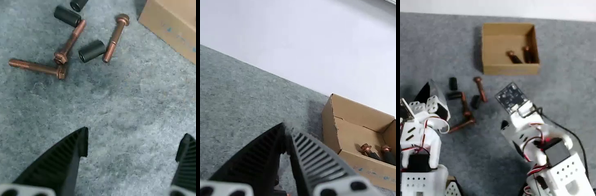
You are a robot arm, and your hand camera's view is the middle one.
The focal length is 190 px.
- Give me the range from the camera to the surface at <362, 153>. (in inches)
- The surface at <362, 153> sits about 14.2 inches away.
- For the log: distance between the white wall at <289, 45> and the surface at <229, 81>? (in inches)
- I get 6.0 inches.
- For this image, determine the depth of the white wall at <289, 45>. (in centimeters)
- Approximately 44.1 centimeters.
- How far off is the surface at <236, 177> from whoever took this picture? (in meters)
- It's roughly 0.083 meters from the lens.
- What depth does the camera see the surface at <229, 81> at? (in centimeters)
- 38.8 centimeters or so.
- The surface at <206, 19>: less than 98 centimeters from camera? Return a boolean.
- True
